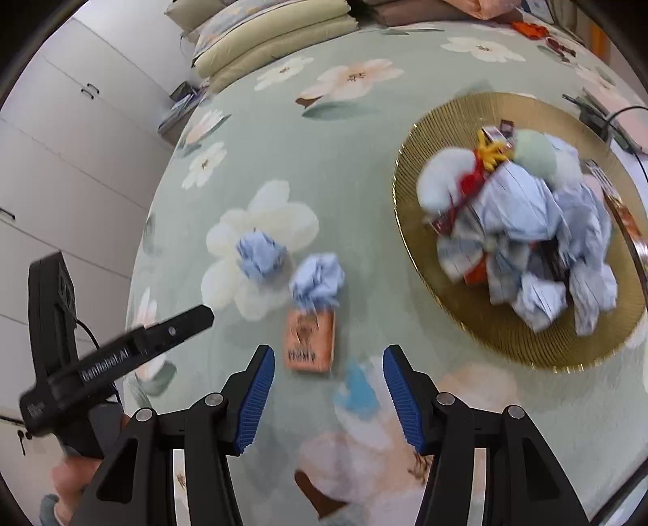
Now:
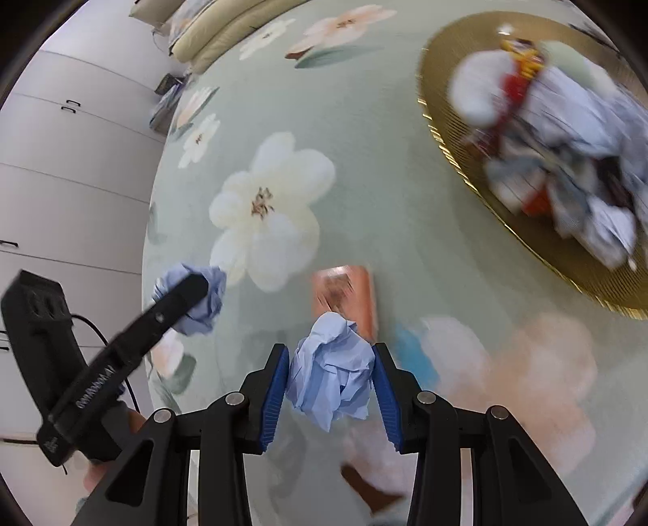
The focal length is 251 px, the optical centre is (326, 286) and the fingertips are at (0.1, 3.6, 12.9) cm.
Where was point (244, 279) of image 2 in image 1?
[231, 305]
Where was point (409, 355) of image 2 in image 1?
[356, 386]
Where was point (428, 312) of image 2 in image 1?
[376, 352]
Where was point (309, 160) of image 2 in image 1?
[299, 212]
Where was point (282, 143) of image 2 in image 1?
[278, 191]
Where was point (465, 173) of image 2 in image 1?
[414, 250]
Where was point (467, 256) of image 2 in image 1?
[412, 312]
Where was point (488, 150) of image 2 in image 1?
[441, 230]
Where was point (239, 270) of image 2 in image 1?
[227, 297]
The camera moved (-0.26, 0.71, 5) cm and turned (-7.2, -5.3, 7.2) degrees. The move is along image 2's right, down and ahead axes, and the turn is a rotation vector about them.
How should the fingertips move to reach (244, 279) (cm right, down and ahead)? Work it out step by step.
Match in image 1: (231, 305)
Lens distortion: too large to triangulate
Estimated depth: about 26.4 cm
Right of the camera: about -9.0 cm
Down from the camera: about -0.8 cm
From the fingertips = (right, down, depth) - fingertips = (-9.0, -0.8, 26.4) - (0.1, 3.6, 12.9) = (-9.1, -4.4, 13.5) cm
Is that point where the fingertips would close? no
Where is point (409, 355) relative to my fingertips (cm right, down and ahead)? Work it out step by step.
Match in image 1: (356, 386)
Lens distortion: too large to triangulate
Estimated depth: about 17.2 cm
Right of the camera: about 6.1 cm
Down from the camera: about 5.0 cm
From the fingertips = (right, down, depth) - fingertips = (6.1, 5.0, 17.2) - (0.1, 3.6, 12.9) = (6.0, 1.4, 4.3) cm
Is that point where the fingertips would close? no
